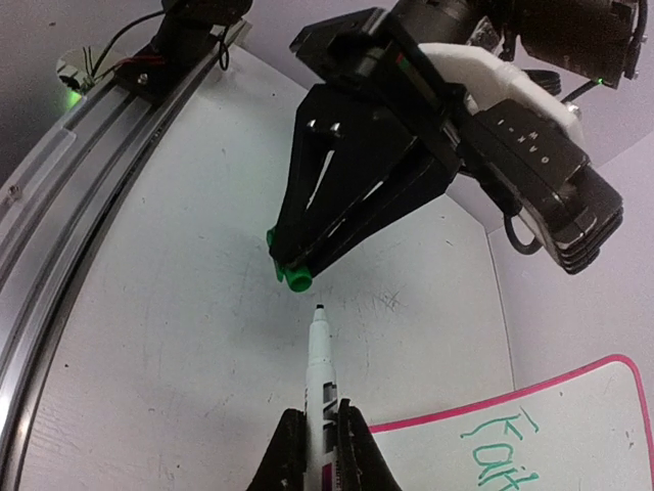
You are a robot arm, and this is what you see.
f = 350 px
> distance camera the point at (530,411)
20.4cm
> Is the separation between the point at (570,461) and the camera under 40cm? True or false?
True
> Camera distance of the point at (393,457)?
22.0cm
> Compute the depth of the white marker located at (320,358) in camera coordinates.
10.7cm
> From the camera's point of view, is the point at (110,230) more than 20cm away? True or false?
True
> Compared with the point at (483,145), is the point at (550,336) closer to the camera? True or false?
False
> Estimate the distance from the camera to the point at (346,20).
11.5cm
> If I drew a straight line from the point at (483,145) to the point at (550,336), how long would it be?
69.5cm
